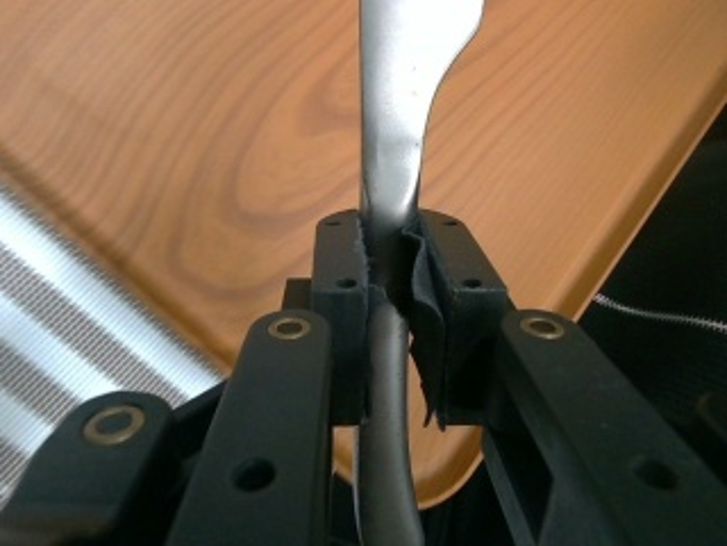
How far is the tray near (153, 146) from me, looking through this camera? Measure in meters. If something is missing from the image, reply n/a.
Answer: roughly 0.174 m
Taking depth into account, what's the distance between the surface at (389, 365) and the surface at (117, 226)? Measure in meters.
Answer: roughly 0.120 m
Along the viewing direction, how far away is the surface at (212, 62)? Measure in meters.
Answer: roughly 0.183 m
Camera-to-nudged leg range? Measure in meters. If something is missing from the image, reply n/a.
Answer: n/a
